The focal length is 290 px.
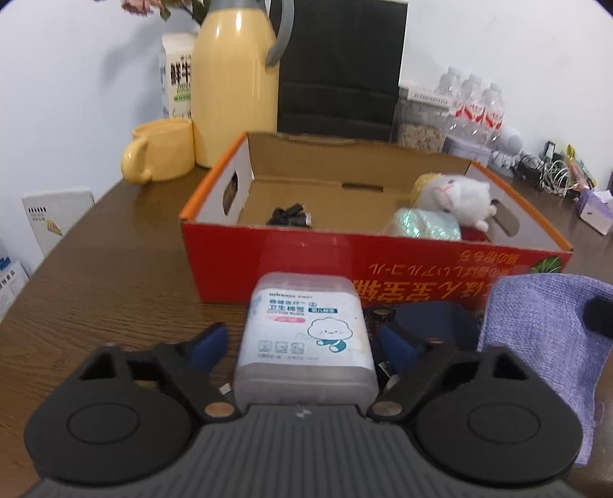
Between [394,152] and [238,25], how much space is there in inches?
11.13

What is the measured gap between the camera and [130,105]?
55.1 cm

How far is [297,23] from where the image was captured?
39.4cm

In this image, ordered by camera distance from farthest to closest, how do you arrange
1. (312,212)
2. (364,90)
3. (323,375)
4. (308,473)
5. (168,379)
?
(364,90)
(312,212)
(323,375)
(168,379)
(308,473)

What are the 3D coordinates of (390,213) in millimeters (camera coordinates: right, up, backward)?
(106, 51, -337)

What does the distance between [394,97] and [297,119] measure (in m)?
0.193

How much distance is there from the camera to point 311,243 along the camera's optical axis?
0.165 meters

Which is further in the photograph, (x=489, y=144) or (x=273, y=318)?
(x=489, y=144)

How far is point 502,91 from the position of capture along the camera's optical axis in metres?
0.519

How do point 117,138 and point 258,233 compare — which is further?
point 117,138

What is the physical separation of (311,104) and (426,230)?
1.313 feet

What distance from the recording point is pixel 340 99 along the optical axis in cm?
47.8

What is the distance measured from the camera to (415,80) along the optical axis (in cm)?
53.6

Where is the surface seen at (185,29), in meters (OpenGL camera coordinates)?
(-0.268, 0.511, -0.452)

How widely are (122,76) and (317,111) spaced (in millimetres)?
510

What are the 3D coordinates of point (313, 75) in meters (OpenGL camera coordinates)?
(0.017, 0.333, -0.454)

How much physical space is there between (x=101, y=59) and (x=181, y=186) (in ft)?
1.789

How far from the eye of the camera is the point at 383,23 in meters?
0.377

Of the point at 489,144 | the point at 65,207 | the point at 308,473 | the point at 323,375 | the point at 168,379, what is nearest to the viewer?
the point at 308,473

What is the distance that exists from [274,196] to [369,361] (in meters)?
0.264

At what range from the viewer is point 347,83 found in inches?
18.08

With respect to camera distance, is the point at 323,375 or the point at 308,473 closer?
the point at 308,473

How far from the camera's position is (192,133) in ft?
1.251
